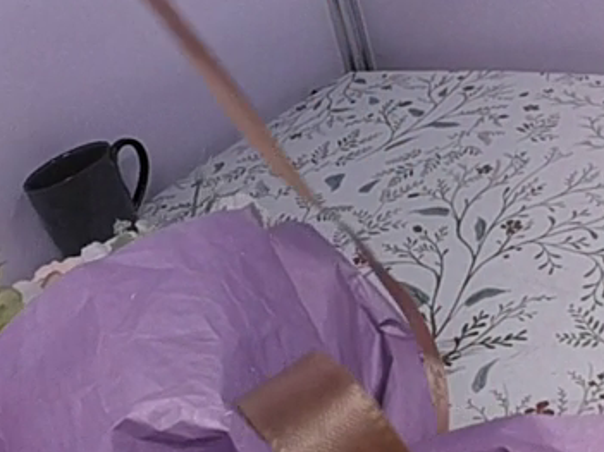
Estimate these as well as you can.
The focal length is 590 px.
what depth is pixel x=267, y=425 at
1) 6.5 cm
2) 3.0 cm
1) 6.5 cm
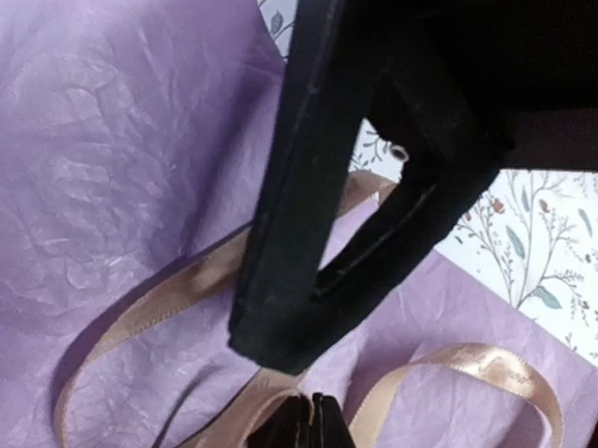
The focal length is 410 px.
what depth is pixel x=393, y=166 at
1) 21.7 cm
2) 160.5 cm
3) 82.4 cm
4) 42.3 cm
1) 21.7 cm
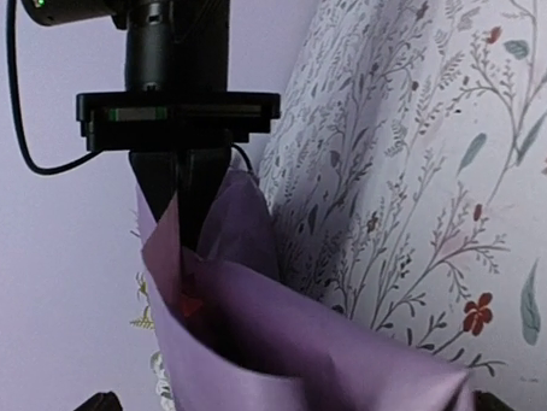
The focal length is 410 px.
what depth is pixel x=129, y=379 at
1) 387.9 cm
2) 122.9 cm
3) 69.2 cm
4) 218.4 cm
3) 69.2 cm
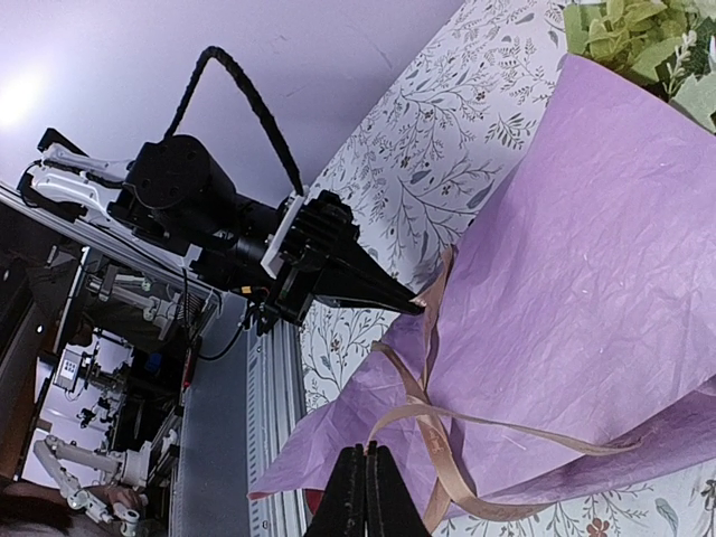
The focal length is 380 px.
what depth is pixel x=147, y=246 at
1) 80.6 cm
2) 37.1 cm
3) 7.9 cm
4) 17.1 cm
1) 80.6 cm
